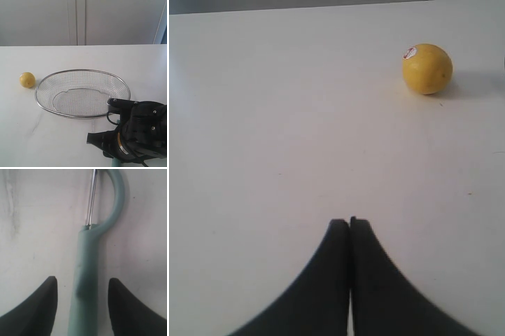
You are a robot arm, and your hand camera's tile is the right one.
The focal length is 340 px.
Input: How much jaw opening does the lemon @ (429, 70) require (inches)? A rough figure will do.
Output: I'd estimate 2 inches.
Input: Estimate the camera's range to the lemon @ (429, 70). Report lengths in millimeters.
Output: The depth is 382 millimeters.
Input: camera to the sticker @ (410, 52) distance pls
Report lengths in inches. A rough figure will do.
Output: Looks like 16 inches.
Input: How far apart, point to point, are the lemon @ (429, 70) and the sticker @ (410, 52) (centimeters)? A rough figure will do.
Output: It's about 3 centimeters.
